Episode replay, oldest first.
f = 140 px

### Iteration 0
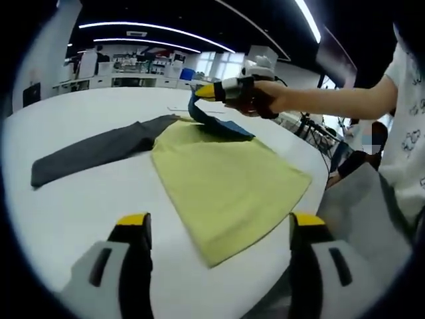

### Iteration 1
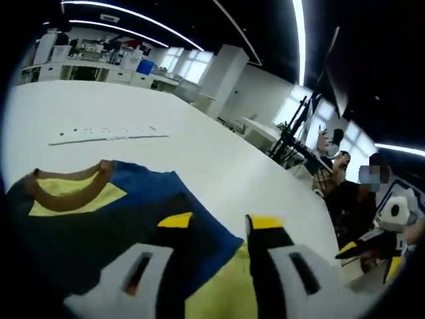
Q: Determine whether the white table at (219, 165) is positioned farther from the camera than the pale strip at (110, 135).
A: Yes
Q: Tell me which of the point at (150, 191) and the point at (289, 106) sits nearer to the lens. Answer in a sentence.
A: For the point at (150, 191) versus the point at (289, 106), closer to the camera is the point at (150, 191).
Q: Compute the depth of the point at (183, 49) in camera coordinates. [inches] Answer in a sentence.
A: The point at (183, 49) lies at roughly 201.0 in from the camera.
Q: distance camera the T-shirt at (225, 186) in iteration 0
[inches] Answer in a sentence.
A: Looking through the camera, the T-shirt at (225, 186) in iteration 0 is about 9.5 in away.
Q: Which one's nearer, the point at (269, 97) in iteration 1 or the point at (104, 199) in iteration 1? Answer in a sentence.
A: Of the point at (269, 97) in iteration 1 and the point at (104, 199) in iteration 1, the lower depth value goes to the point at (104, 199) in iteration 1.
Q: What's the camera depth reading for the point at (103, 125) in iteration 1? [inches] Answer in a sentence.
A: The estimated depth of the point at (103, 125) in iteration 1 from the camera is 8.9 in.
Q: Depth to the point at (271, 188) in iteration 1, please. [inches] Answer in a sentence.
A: The photo places the point at (271, 188) in iteration 1 at a depth of 14.4 in.
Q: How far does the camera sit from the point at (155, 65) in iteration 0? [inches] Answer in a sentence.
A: Seen from the camera, the point at (155, 65) in iteration 0 lies at a depth of 187.6 in.
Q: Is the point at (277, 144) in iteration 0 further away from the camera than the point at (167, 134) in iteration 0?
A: Yes
